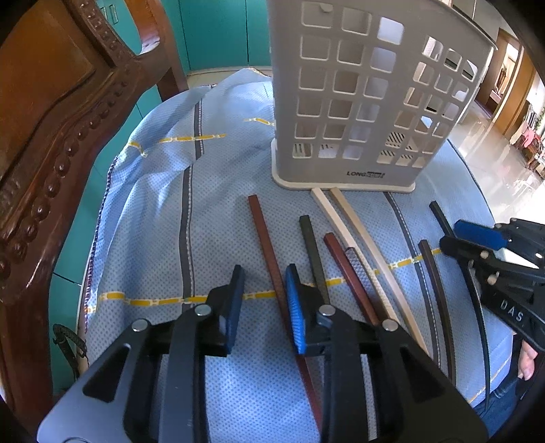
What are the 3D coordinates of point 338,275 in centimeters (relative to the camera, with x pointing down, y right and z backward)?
(3.3, 4.5, -11.9)

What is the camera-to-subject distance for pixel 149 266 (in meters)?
0.117

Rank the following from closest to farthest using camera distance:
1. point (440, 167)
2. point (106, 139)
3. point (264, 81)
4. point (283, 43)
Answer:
point (283, 43) < point (106, 139) < point (440, 167) < point (264, 81)

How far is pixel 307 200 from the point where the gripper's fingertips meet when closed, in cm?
6.0

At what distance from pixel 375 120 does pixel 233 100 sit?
0.558 ft

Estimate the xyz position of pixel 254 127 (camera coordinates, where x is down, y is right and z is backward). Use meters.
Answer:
(-0.087, -0.009, -0.182)

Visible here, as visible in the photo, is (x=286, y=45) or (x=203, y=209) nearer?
(x=286, y=45)

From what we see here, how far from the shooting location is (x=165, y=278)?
114 millimetres

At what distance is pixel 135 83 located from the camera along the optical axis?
129 millimetres

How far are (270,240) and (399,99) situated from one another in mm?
114

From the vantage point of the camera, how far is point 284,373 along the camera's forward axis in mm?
91

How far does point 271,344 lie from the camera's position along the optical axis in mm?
99

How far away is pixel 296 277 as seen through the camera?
10.4cm

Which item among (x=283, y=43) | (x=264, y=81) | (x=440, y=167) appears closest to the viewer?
(x=283, y=43)

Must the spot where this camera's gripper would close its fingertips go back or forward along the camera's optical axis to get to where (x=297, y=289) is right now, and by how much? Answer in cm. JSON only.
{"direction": "back", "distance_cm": 3.6}

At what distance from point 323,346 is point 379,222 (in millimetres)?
105

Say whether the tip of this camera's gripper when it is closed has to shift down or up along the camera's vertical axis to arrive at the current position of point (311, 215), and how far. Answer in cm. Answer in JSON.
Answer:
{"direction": "up", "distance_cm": 3.8}

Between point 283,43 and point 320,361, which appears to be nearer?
point 283,43

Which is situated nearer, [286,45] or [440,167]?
[286,45]

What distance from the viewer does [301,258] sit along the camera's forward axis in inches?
4.89

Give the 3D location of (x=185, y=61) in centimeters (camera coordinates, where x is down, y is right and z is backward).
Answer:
(-105.5, -51.9, -101.5)

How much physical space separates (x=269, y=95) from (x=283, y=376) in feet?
0.860

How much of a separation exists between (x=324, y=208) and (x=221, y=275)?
8.0 cm

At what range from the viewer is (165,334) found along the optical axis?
6.7cm

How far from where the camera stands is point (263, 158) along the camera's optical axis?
0.163 metres

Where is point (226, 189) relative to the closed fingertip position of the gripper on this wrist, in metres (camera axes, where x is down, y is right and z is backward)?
(-0.057, -0.027, -0.016)

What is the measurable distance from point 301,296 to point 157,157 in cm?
16.1
